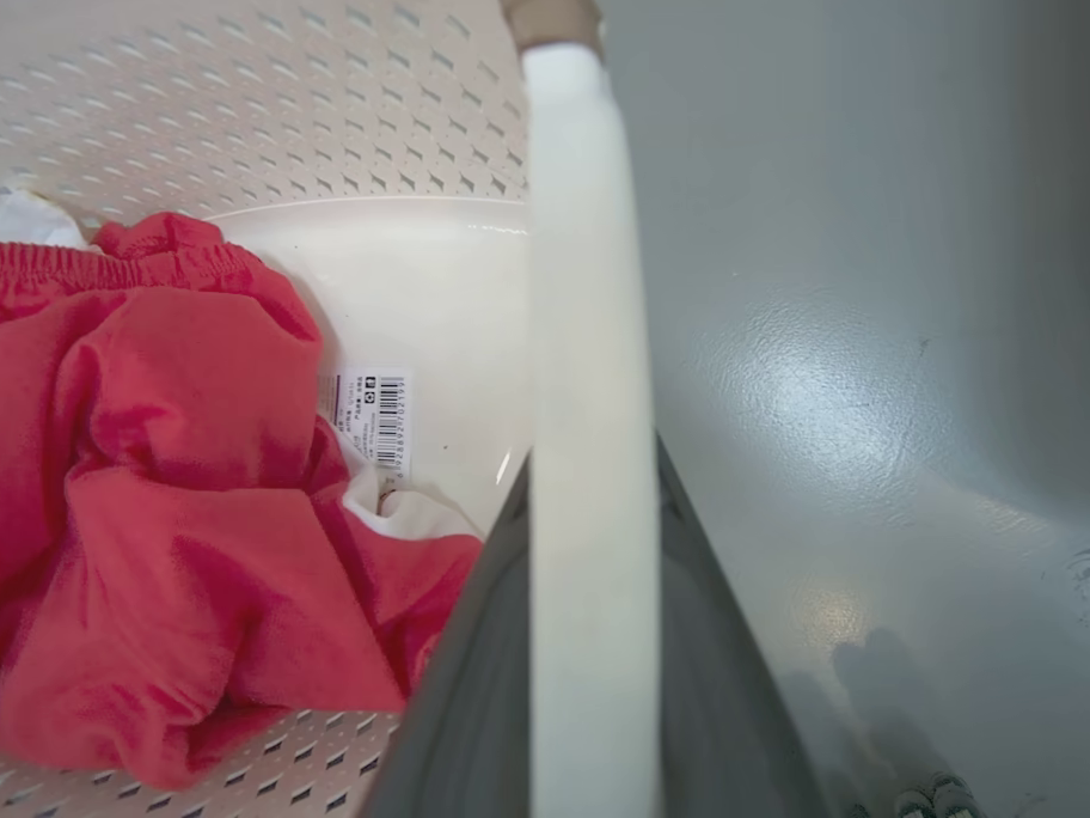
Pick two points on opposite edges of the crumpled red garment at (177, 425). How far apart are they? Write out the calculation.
True size: about 16.4 cm
Edge pixels: (100, 769), (220, 233)
Size in the image = sqrt((220 - 100)^2 + (769 - 233)^2) = 549 px
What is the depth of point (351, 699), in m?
0.175
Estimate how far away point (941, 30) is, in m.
0.195
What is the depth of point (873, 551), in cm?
19.3
